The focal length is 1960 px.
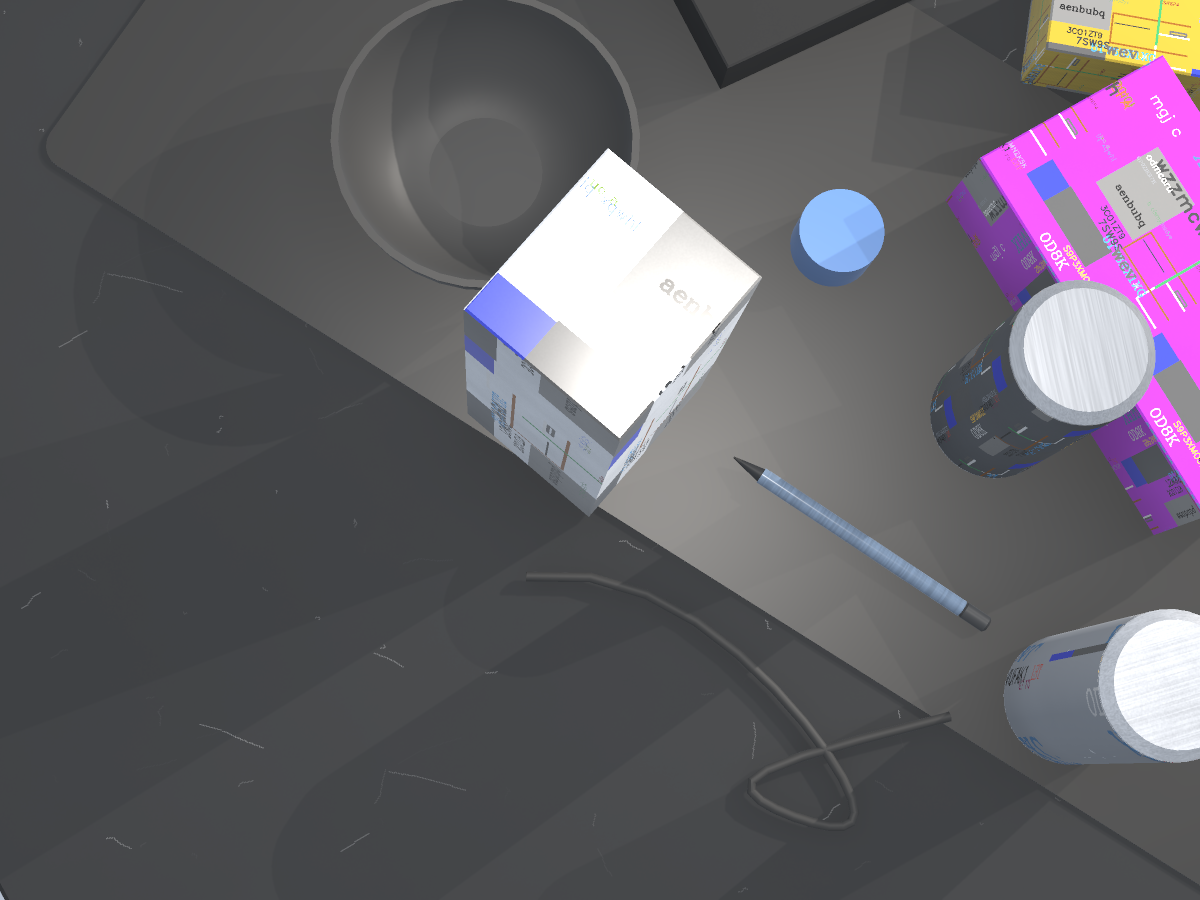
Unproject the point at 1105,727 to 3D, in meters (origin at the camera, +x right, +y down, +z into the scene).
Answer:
(0.177, 0.097, 0.685)

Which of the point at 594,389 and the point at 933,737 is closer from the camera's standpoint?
the point at 594,389

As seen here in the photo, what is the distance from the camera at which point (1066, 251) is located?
2.552 ft

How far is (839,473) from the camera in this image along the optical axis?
2.687ft

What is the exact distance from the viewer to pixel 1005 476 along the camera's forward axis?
815mm

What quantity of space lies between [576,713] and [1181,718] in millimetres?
244

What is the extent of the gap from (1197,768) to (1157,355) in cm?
17.4

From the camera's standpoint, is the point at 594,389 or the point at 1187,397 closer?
the point at 594,389

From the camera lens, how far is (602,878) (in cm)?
78.8

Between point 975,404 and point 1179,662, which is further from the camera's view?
point 975,404

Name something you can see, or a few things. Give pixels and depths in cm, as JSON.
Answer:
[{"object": "can", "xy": [1111, 692], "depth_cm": 67.6}, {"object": "pen", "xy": [867, 546], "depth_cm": 80.8}]

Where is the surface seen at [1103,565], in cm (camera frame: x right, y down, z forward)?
(21.1, 4.8, 81.9)

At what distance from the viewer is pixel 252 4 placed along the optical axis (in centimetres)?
83.8

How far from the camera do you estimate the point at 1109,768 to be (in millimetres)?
806

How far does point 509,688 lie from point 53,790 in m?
0.186

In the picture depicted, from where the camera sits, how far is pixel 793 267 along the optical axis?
2.732 ft

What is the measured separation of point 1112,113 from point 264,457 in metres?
0.372

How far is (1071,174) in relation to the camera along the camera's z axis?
783 millimetres
